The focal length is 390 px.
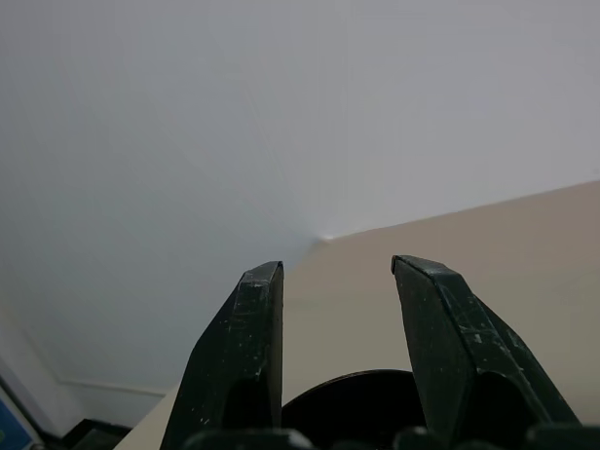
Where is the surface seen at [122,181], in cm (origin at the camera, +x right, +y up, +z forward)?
(-37.9, 9.2, 81.6)

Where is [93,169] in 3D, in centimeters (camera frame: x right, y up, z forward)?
(-45.2, 12.0, 83.5)

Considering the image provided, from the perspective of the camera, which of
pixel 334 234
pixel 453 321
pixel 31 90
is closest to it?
pixel 453 321

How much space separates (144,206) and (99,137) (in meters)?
0.167

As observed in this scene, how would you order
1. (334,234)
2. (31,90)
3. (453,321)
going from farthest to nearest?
(31,90) > (334,234) > (453,321)

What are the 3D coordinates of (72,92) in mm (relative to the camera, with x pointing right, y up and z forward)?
(-468, 275, 786)

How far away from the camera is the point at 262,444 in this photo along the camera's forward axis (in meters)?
0.059

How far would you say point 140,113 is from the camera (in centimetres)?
75.2

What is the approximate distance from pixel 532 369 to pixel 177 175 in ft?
2.515

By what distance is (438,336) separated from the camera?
0.072m

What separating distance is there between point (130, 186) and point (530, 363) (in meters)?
0.858

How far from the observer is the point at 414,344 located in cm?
8.5

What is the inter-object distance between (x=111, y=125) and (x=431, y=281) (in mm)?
842

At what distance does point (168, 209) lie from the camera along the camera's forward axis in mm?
799

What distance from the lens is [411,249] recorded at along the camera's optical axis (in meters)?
0.481

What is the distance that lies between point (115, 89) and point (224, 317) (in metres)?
0.821

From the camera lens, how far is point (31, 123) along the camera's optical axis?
853 mm

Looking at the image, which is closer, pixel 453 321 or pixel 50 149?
pixel 453 321

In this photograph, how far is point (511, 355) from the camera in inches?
2.44

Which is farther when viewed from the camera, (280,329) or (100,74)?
(100,74)

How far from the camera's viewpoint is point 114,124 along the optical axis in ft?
2.551

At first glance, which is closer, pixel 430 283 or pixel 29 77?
pixel 430 283

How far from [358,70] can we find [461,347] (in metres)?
0.517
